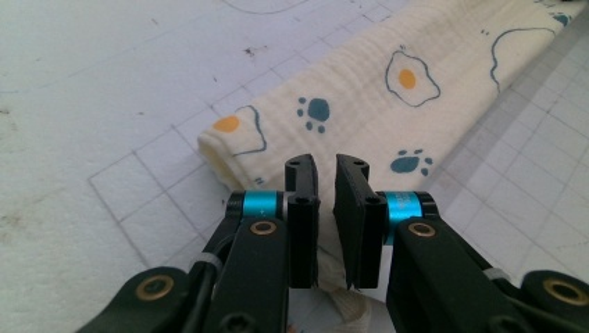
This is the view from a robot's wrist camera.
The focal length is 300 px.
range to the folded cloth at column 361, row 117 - 12.4 centimeters.
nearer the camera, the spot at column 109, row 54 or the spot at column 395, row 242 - The spot at column 395, row 242.
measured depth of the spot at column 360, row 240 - 7.5 centimeters.
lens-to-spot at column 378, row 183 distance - 11.0 centimeters.
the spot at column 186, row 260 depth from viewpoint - 10.9 centimeters.
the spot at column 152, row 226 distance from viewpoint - 11.3 centimeters.
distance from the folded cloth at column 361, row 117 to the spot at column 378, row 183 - 3.0 centimeters.
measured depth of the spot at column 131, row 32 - 16.3 centimeters.
